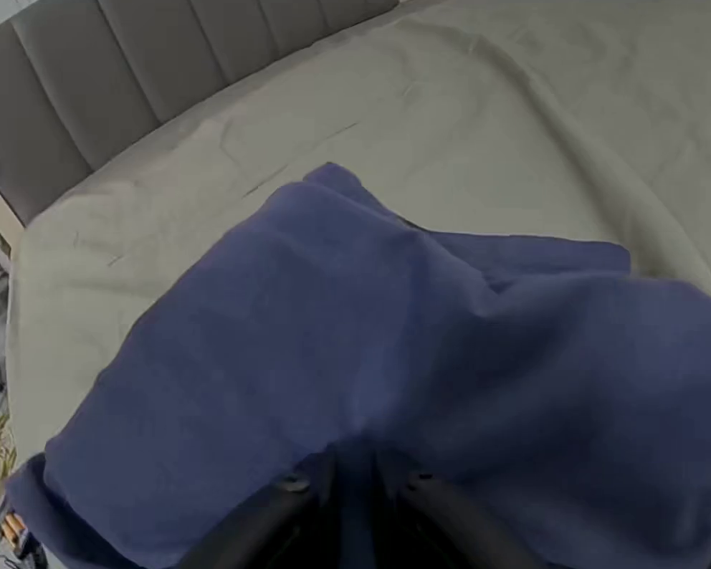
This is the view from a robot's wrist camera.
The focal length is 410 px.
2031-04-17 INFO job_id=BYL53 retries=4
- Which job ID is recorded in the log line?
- BYL53
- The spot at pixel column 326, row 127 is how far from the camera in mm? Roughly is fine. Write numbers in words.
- three hundred fifty-four millimetres
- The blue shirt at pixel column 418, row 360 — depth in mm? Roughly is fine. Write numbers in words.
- one hundred fifteen millimetres
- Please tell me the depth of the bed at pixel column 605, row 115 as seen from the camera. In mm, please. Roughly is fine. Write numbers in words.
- two hundred thirty millimetres
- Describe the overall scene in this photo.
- A piece of dark blue-purple fabric lies crumpled on a bed covered with a pale, wrinkled sheet. A grey padded headboard runs along the top left, and dark gripper fingers reach in from the bottom edge. A narrow strip of clutter shows at the far left.
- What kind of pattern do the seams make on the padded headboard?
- The seams divide it into parallel panels, like wide stripes.
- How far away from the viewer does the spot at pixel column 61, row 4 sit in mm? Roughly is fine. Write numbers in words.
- four hundred seventy-five millimetres
